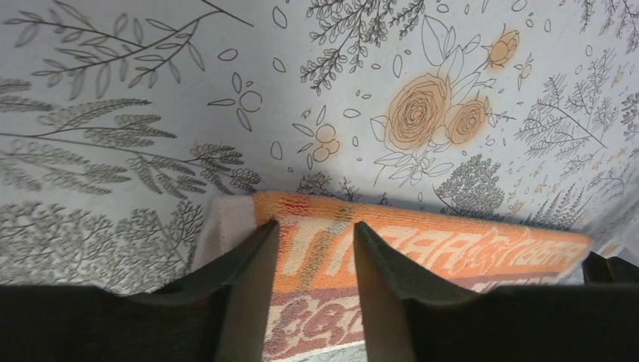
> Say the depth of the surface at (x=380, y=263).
Roughly 93 millimeters.
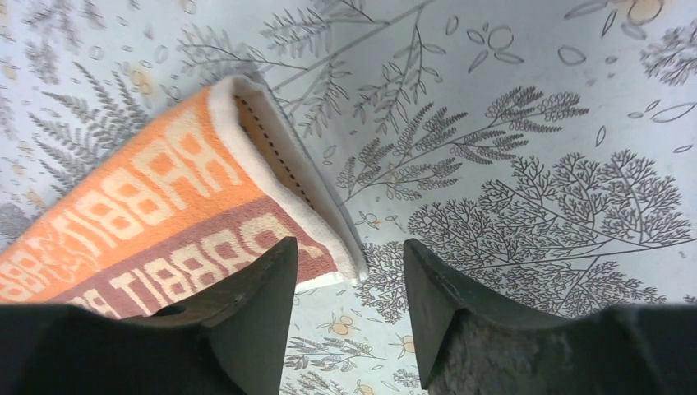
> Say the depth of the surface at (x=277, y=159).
Roughly 181 millimeters.
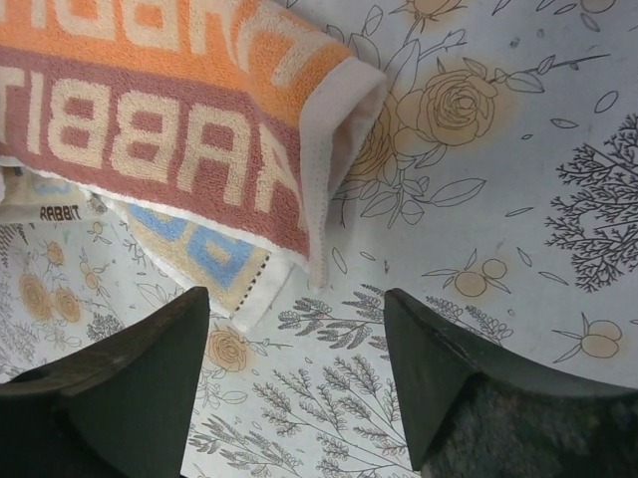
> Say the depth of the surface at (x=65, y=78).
Roughly 211 millimeters.
